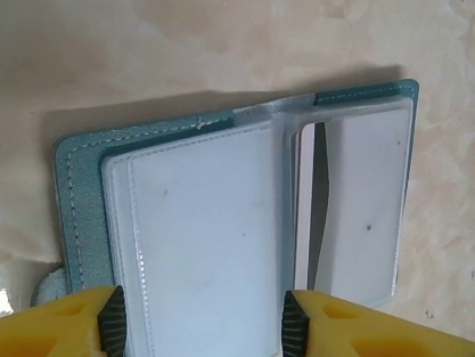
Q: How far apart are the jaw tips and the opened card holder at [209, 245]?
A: 5.5cm
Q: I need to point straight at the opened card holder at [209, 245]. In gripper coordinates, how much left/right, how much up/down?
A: right: 0.1cm; down: 2.3cm
